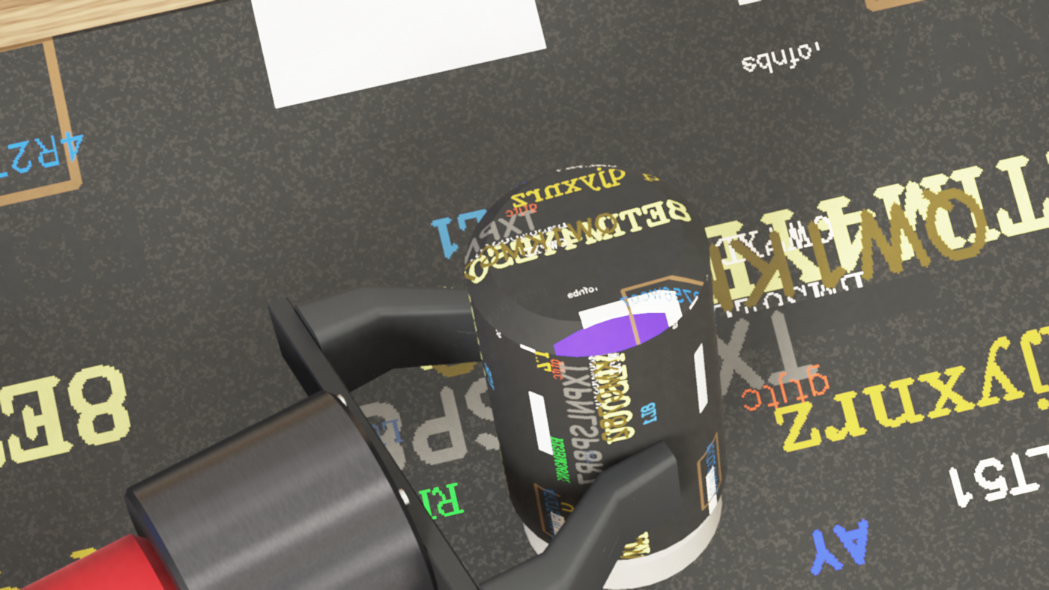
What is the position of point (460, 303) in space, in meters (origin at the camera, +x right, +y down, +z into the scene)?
(-0.017, 0.002, 0.711)

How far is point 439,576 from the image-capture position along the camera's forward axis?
665 millimetres

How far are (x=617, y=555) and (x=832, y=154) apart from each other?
19.8 cm

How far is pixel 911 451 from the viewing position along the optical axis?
81.1 centimetres

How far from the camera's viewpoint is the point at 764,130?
0.833m

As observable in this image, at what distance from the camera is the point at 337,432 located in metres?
0.666

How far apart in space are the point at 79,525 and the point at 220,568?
0.166 meters

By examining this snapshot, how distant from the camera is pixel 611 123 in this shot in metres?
0.833

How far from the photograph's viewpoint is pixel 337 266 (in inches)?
32.37

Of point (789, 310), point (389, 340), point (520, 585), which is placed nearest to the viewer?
point (520, 585)

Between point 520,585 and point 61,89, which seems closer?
point 520,585

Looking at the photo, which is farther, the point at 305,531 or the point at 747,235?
the point at 747,235

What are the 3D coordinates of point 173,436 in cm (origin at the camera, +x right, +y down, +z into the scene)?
(-10.5, 4.2, 81.0)

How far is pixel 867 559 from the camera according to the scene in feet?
2.636

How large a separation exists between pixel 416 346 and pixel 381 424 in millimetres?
94

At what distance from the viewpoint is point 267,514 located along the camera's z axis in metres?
0.654

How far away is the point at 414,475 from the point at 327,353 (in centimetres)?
10.6

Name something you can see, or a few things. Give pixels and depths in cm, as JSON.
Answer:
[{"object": "jar", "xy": [601, 351], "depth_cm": 64.6}]
